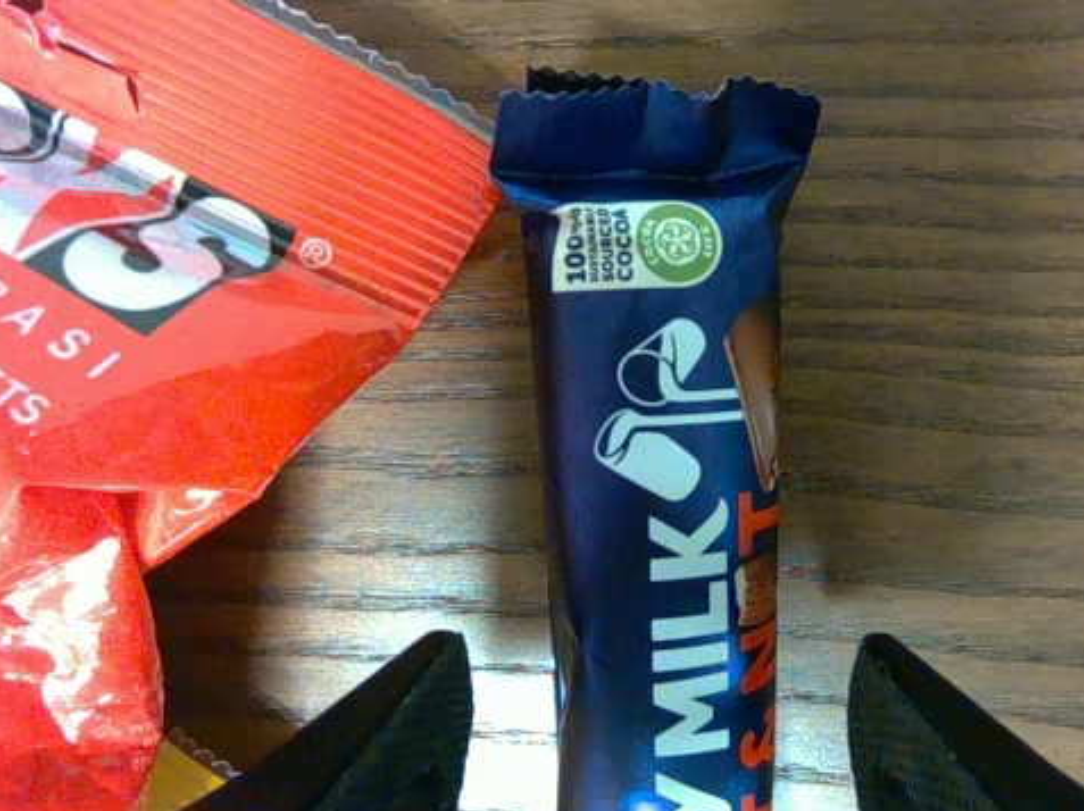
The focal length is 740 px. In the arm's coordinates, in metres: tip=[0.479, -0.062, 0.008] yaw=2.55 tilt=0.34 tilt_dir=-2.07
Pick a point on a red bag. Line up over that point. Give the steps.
Red bag: pixel (210, 194)
Where the gripper would land: (646, 671)
Error right in the image ≈ -0.050 m
Error up in the image ≈ 0.059 m
Image right, in the arm's axes = (cos(yaw), sin(yaw)) = (cos(2.55), sin(2.55)) = (-0.830, 0.558)
Image up, in the arm's axes = (-sin(yaw), cos(yaw)) = (-0.558, -0.830)
Move = error right × image right + error up × image up = -0.050 × (-0.830, 0.558) + 0.059 × (-0.558, -0.830) = (0.009, -0.077) m
Target = tip + move = (0.479, -0.062) + (0.009, -0.077) = (0.488, -0.139) m
Length of the move = √(0.009² + (-0.077)²) = 0.078 m
Already lined up (within 0.02 m)? 0.078 ≥ 0.02, so no
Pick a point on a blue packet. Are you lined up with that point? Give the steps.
Blue packet: pixel (651, 171)
Where the gripper would land: (646, 671)
Error right in the image ≈ 0.001 m
Error up in the image ≈ 0.062 m
Image right, in the arm's axes = (cos(yaw), sin(yaw)) = (cos(2.55), sin(2.55)) = (-0.830, 0.558)
Image up, in the arm's axes = (-sin(yaw), cos(yaw)) = (-0.558, -0.830)
Move = error right × image right + error up × image up = 0.001 × (-0.830, 0.558) + 0.062 × (-0.558, -0.830) = (-0.035, -0.051) m
Target = tip + move = (0.479, -0.062) + (-0.035, -0.051) = (0.444, -0.113) m
Length of the move = √((-0.035)² + (-0.051)²) = 0.062 m
Lined up (within 0.02 m)? 0.062 ≥ 0.02, so no
